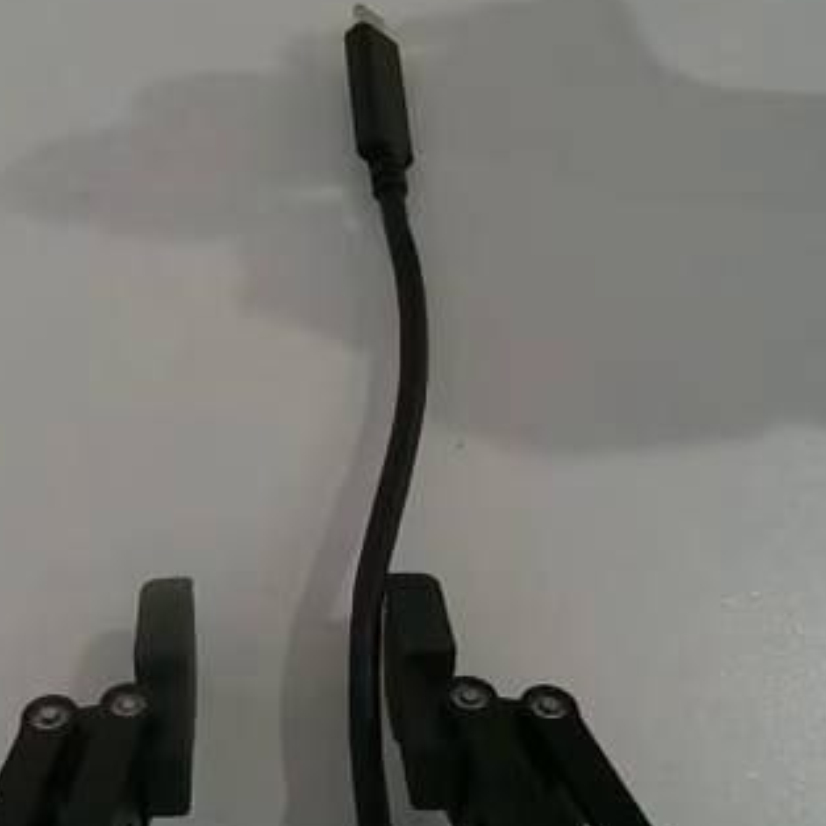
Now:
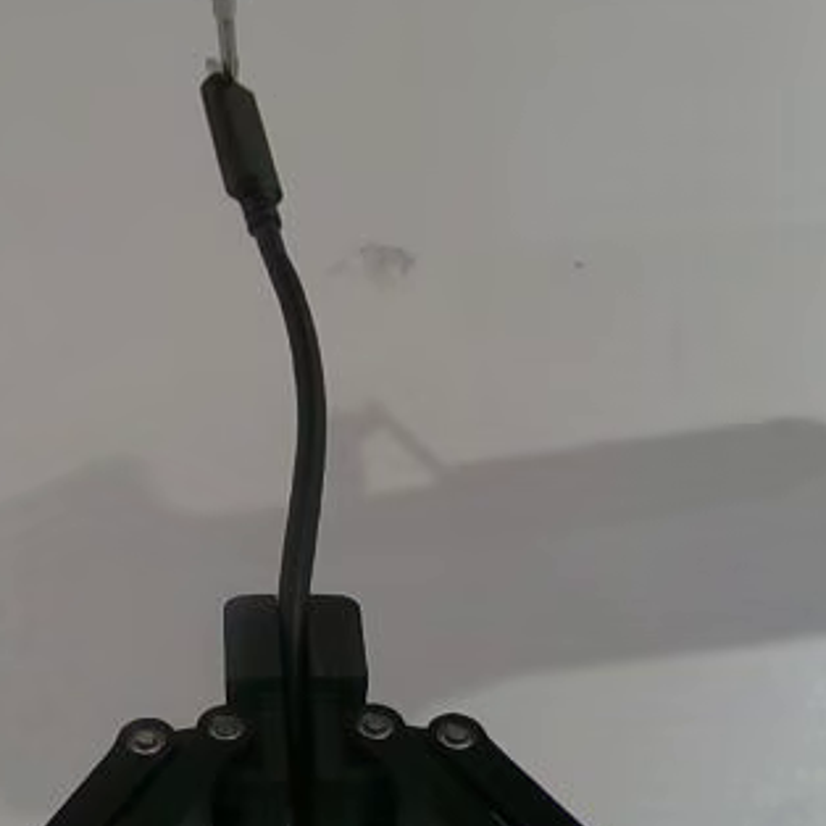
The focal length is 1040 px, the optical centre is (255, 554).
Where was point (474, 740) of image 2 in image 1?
on the gripper
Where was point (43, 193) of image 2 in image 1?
out of view
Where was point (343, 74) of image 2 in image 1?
out of view
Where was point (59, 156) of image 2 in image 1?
out of view
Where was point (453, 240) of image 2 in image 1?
out of view
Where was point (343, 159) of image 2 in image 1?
out of view
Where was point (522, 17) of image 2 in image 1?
out of view
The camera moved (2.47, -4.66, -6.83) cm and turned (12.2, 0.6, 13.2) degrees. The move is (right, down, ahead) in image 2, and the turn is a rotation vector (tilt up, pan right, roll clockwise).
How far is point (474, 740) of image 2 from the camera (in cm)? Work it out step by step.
Match in image 1: it moves with the camera, so can't triangulate
Estimated depth ≈ 14.7 cm
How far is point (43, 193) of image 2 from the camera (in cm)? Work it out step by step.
Match in image 1: out of view, so can't triangulate
Estimated depth ≈ 40.2 cm
